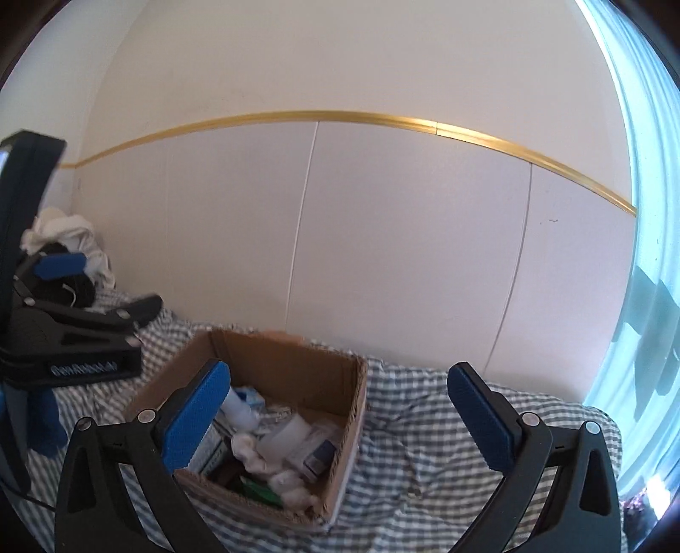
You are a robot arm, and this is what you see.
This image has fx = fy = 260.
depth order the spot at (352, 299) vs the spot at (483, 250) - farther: The spot at (352, 299)
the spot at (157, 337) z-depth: 465 mm
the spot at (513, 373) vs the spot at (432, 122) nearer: The spot at (432, 122)
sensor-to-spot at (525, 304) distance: 360 mm
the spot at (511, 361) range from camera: 388 mm
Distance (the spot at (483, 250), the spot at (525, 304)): 127 mm
